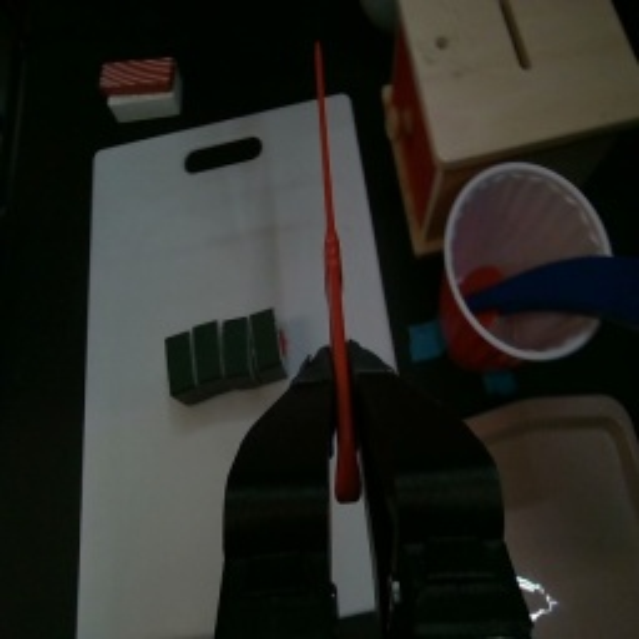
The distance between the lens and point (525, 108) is 0.269m.
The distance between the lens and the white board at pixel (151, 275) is 0.370m.
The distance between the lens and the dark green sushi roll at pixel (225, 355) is 0.301m.
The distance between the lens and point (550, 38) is 0.285m.
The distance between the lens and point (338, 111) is 0.414m.
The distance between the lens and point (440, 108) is 0.273m.
